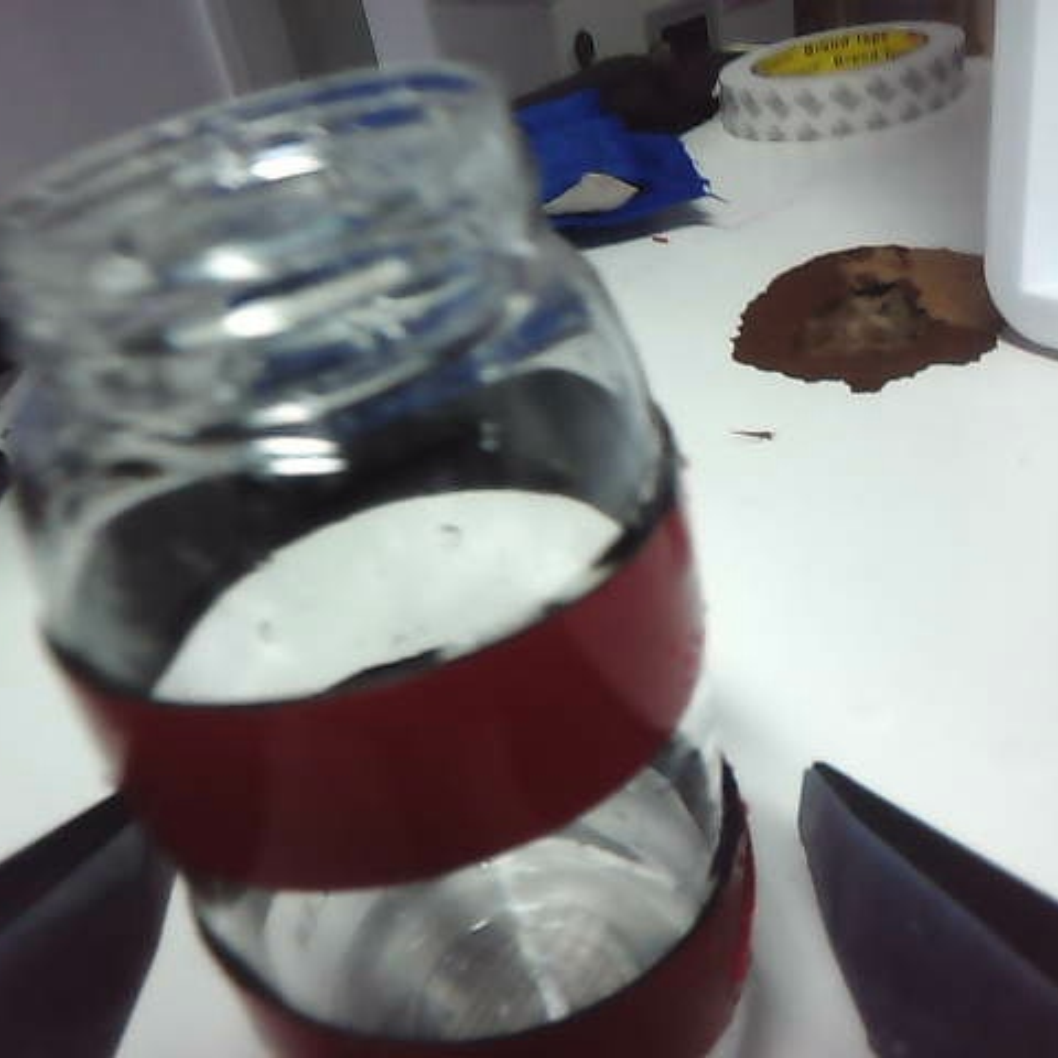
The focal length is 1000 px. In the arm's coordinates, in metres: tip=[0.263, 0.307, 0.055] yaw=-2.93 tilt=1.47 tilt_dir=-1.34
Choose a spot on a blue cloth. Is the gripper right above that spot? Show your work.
Blue cloth: pixel (578, 137)
Going straight down, the gripper lands at: (377, 918)
Error right in the picture ~ 0.036 m
Error up in the picture ~ 0.368 m
Picture right, in the arm's axes = (cos(yaw), sin(yaw)) = (cos(-2.93), sin(-2.93)) = (-0.978, -0.210)
Picture up, in the arm's axes = (-sin(yaw), cos(yaw)) = (0.210, -0.978)
Move = error right * picture right + error up * picture up = 0.036 * (-0.978, -0.210) + 0.368 * (0.210, -0.978) = (0.042, -0.367) m
New position = tip + move = (0.263, 0.307) + (0.042, -0.367) = (0.305, -0.060) m
Distance to move = sqrt(0.042**2 + (-0.367)**2) = 0.369 m
Lined up (within 0.02 m)? 0.369 >= 0.02, so no
